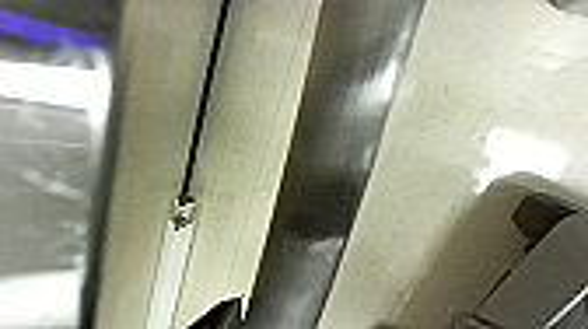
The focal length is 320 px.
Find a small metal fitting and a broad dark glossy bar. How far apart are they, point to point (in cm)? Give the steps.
Small metal fitting: pixel (183, 211), depth ≈ 90.0 cm
Broad dark glossy bar: pixel (337, 166), depth ≈ 13.7 cm
Difference in the image plane ≈ 35.7 cm
Depth difference = 90.0 - 13.7 = 76.3 cm
Total distance = √(difference in the image plane² + depth difference²) = √(35.7² + 76.3²) = 84.2 cm
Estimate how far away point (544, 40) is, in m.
0.60
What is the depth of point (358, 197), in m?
0.14
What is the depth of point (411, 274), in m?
0.73
